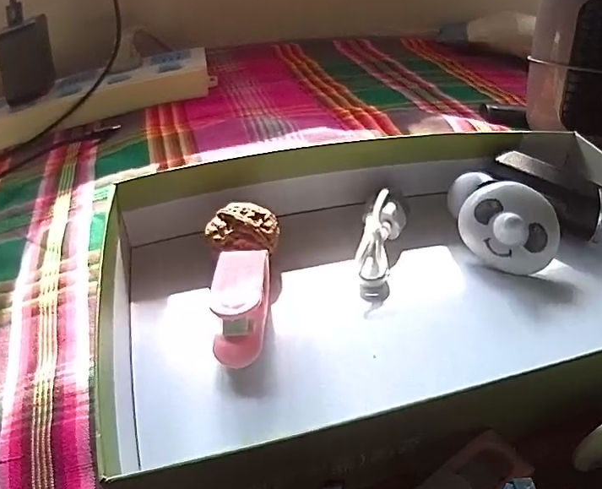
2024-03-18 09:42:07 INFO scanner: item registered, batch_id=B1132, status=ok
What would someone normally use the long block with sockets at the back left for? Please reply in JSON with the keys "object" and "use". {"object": "power strip", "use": "plugging several electrical devices into one supply"}
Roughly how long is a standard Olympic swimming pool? An Olympic swimming pool is 50 metres long.
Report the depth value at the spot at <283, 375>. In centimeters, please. 17.2 cm.
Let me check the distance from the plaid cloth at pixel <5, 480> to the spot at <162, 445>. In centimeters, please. 6.2 cm.
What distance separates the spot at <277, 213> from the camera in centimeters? 24.7 cm.
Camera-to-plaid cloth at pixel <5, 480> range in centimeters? 14.5 cm.
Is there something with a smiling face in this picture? Yes, there is.
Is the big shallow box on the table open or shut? It is open, with its inside in full view.
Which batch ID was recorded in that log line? B1132
